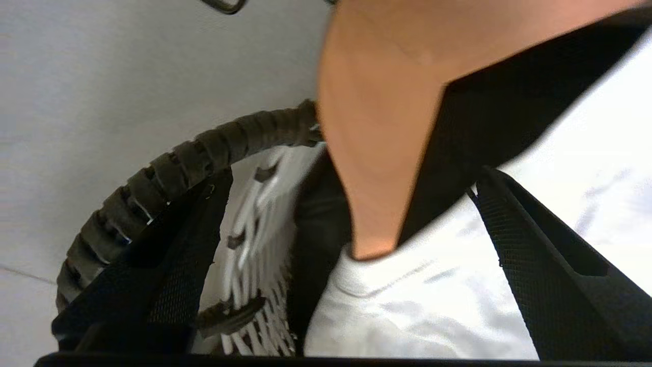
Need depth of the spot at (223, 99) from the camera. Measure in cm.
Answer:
46.6
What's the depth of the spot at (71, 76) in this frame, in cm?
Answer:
44.6
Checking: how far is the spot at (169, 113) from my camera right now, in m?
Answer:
0.471
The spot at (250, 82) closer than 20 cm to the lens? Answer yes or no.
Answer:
No
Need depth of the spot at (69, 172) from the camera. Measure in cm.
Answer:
50.1
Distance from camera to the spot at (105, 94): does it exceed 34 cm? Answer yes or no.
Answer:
Yes
